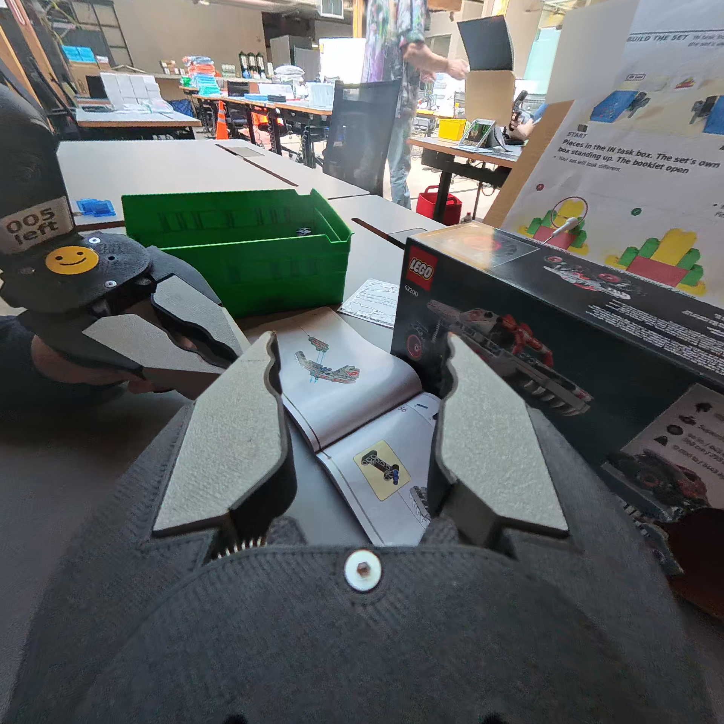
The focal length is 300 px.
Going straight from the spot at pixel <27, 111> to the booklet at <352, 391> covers 24.7 centimetres.
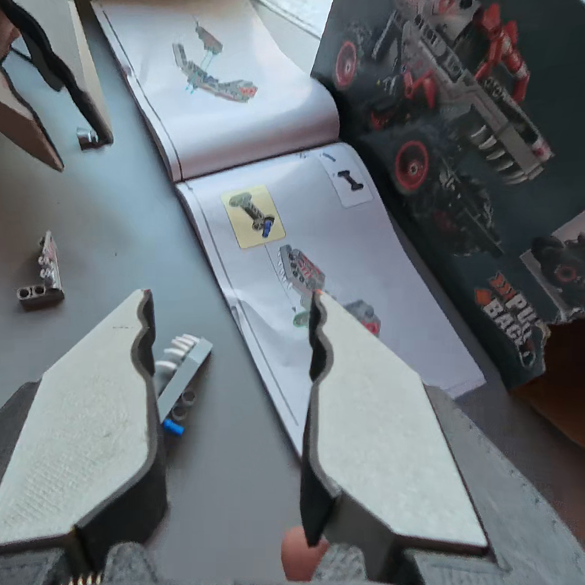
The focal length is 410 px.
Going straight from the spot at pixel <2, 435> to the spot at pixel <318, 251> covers 22.1 centimetres.
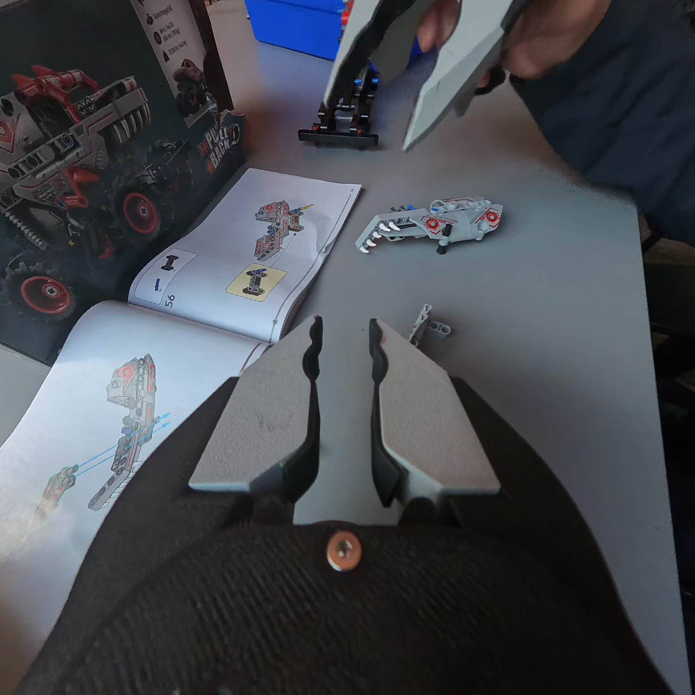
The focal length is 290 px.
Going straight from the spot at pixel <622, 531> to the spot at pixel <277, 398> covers 18.6 centimetres.
